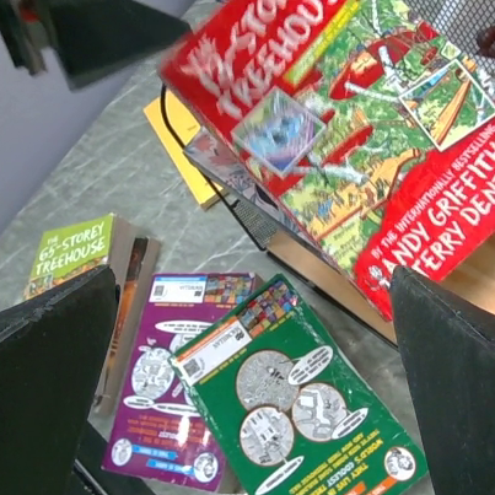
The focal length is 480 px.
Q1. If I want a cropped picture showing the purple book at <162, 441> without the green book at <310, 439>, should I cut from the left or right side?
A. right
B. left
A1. A

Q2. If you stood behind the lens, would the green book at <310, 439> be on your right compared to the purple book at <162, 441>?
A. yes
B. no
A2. A

